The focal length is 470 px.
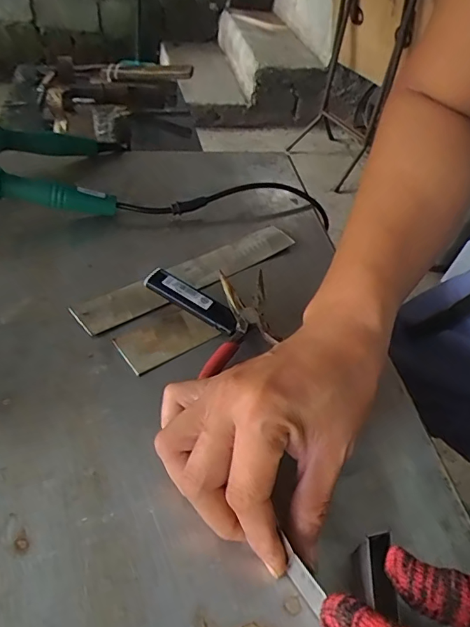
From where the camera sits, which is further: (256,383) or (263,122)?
(263,122)

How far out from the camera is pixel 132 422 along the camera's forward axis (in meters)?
0.30

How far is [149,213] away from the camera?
46.9 cm

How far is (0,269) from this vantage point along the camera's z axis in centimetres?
39.6

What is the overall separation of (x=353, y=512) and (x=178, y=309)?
0.20m

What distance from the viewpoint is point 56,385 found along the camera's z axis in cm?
32.3

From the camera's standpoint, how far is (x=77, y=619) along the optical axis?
8.94 inches

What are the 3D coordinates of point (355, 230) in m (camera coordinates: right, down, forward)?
(0.085, -0.059, 0.333)

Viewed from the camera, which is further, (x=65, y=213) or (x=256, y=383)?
(x=65, y=213)

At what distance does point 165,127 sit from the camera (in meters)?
1.14

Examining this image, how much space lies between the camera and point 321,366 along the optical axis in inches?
9.79

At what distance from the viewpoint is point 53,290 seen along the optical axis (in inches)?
15.01

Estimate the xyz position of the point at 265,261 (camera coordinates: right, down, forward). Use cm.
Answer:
(2.9, -4.9, 44.3)

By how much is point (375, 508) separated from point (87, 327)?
0.772 feet

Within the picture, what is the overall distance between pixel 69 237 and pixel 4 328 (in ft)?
0.47

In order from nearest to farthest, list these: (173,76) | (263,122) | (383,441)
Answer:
(383,441), (173,76), (263,122)

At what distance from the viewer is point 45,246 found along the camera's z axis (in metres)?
0.45

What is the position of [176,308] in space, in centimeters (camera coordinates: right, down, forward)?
(-4.8, -0.4, 38.2)

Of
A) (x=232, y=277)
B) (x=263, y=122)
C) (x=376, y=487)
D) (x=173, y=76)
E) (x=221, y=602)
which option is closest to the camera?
(x=221, y=602)

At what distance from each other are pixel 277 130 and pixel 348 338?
2.75 m

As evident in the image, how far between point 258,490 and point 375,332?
0.11 meters

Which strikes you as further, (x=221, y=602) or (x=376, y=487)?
(x=376, y=487)

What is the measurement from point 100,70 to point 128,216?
34.07 inches
